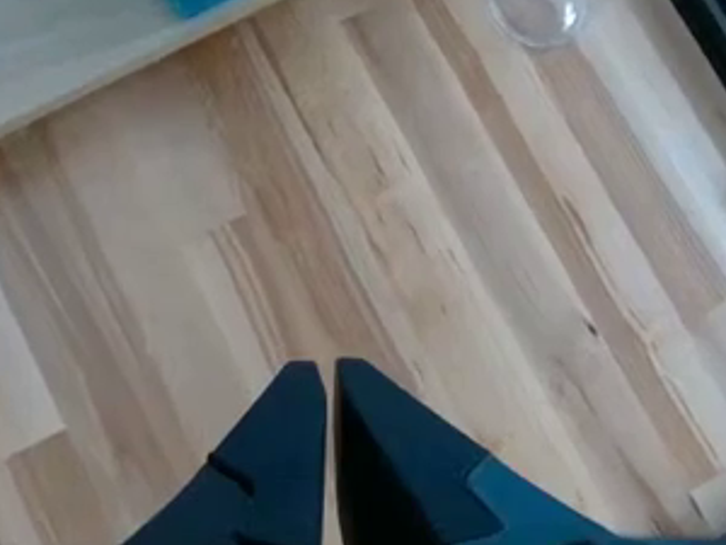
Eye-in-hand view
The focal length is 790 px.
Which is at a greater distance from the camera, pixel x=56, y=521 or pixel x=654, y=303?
pixel x=654, y=303
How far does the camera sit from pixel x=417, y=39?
44.2 centimeters
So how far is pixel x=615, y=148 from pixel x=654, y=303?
8.8 centimeters
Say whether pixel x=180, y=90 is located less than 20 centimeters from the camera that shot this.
no
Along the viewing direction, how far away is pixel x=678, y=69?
47.4 centimeters
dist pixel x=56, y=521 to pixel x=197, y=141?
20.2 centimeters
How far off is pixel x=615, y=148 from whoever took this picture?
45.7 centimeters
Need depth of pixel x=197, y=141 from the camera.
40.4 centimeters
